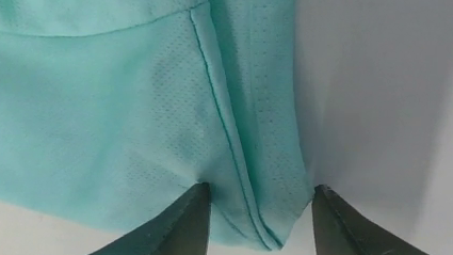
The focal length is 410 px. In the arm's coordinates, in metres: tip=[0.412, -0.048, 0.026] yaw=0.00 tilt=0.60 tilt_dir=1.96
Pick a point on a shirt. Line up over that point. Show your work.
Shirt: at (79, 47)
Where the gripper would land: (257, 188)
Offset right in the picture ≈ -0.065 m
Offset up in the picture ≈ 0.049 m
Picture right, in the arm's axes = (cos(yaw), sin(yaw)) = (cos(0.00), sin(0.00)) = (1.000, 0.000)
Picture up, in the arm's axes = (-sin(yaw), cos(yaw)) = (0.000, 1.000)
Move = offset right × picture right + offset up × picture up = -0.065 × (1.000, 0.000) + 0.049 × (0.000, 1.000) = (-0.065, 0.049) m
New position = tip + move = (0.412, -0.048) + (-0.065, 0.049) = (0.347, 0.001) m
Length of the move = √((-0.065)² + 0.049²) = 0.081 m
Already lined up (within 0.02 m)? 0.081 ≥ 0.02, so no
